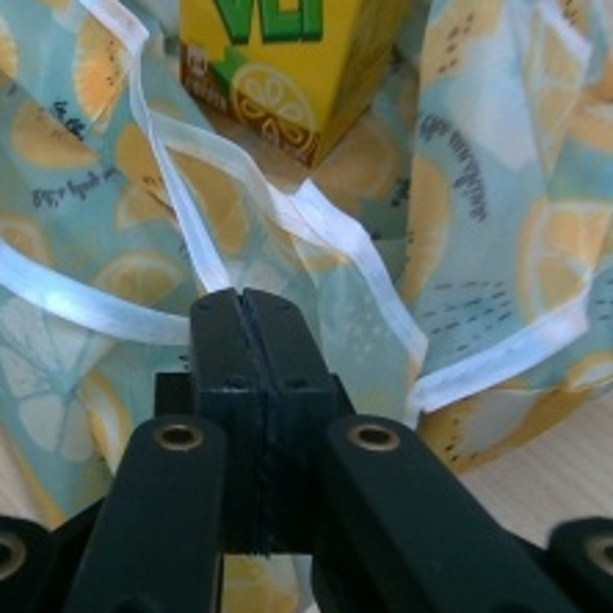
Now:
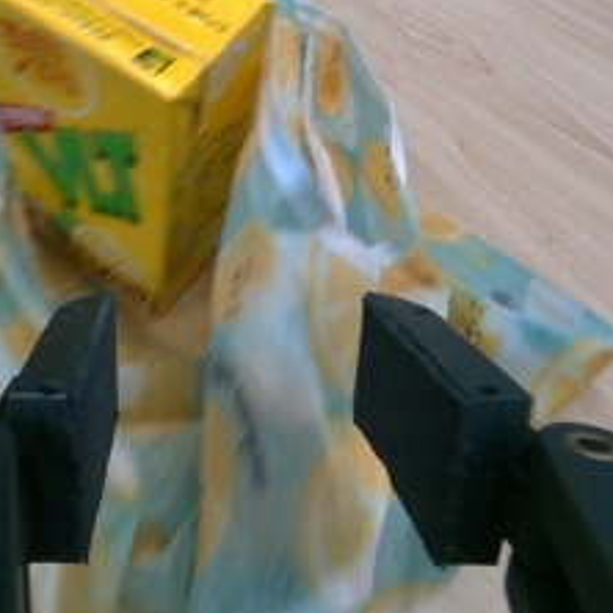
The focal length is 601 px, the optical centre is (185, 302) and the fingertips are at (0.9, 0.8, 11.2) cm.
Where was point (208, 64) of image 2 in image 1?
out of view
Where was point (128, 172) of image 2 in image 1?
out of view
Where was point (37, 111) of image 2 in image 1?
out of view
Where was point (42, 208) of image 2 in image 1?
[203, 58]
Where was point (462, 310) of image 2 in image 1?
out of view
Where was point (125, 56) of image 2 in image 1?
out of view
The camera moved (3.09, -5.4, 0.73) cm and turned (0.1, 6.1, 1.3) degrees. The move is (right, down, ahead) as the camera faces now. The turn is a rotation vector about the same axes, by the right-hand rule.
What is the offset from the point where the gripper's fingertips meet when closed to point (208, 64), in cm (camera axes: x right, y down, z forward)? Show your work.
In image 1: out of view, so can't triangulate
Depth ≈ 12.4 cm
Right of the camera = (x - centre x) * depth / focal length = (208 - 185) * 12.4 / 601 = 0.5 cm
Down from the camera = (y - centre y) * depth / focal length = (64 - 302) * 12.4 / 601 = -4.9 cm
Offset = (right, down, depth) - fingertips = (0.5, -4.9, 12.4) - (0.9, 0.8, 11.2) = (-0.4, -5.7, 1.2) cm
Would closing now pinch that exact spot? no
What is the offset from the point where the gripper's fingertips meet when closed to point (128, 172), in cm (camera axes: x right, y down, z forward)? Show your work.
In image 1: out of view, so can't triangulate
Depth ≈ 15.2 cm
Right of the camera = (x - centre x) * depth / focal length = (128 - 185) * 15.2 / 601 = -1.4 cm
Down from the camera = (y - centre y) * depth / focal length = (172 - 302) * 15.2 / 601 = -3.3 cm
Offset = (right, down, depth) - fingertips = (-1.4, -3.3, 15.2) - (0.9, 0.8, 11.2) = (-2.3, -4.1, 4.0) cm
Would closing now pinch that exact spot? no
